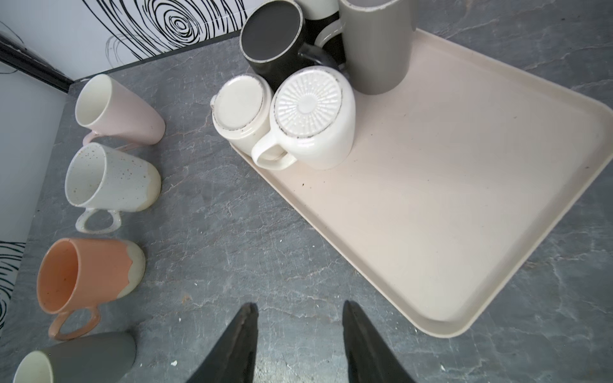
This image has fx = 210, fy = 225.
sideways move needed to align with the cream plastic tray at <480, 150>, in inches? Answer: 8.0 in to the right
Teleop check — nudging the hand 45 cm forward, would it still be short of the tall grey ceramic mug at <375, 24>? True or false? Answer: false
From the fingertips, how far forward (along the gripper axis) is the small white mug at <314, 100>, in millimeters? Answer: 171 mm
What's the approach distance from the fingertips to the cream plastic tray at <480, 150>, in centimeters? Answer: 16.6 cm
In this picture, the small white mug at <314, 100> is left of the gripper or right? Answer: right
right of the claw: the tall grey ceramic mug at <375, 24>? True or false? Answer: true
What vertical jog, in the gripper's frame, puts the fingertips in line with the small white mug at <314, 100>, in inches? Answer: 2.6 in up
